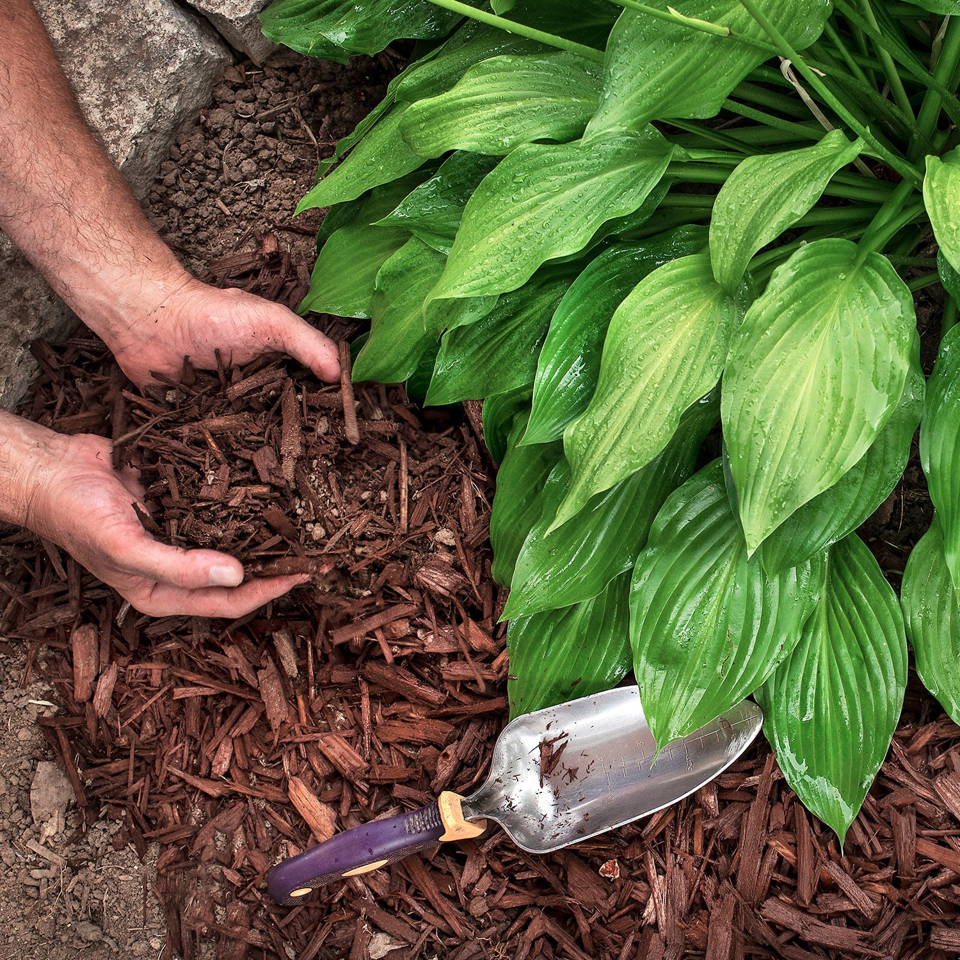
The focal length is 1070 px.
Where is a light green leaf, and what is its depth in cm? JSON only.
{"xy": [814, 377], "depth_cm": 53.7}
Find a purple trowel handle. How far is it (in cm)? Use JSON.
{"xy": [355, 854], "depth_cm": 64.5}
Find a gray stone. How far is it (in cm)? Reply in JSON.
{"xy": [49, 792], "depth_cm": 73.1}
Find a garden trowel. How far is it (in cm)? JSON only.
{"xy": [541, 786], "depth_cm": 67.6}
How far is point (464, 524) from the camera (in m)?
0.728
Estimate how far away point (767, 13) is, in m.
0.544
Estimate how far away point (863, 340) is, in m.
0.538
